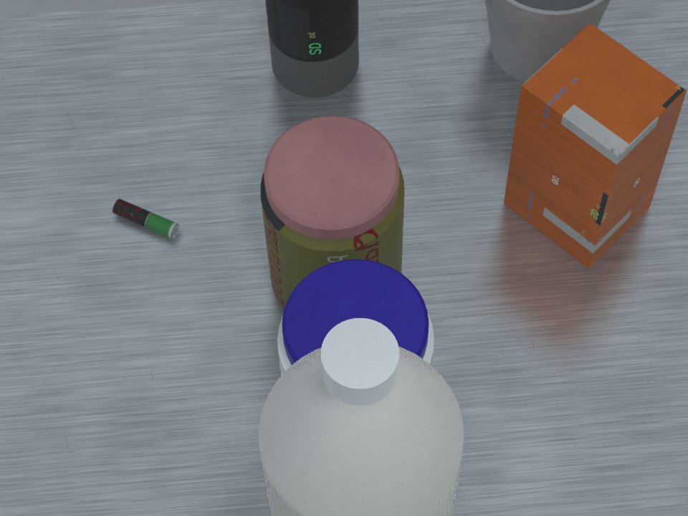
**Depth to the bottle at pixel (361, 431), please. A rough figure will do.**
59 cm

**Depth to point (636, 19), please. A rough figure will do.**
103 cm

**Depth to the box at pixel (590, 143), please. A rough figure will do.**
84 cm

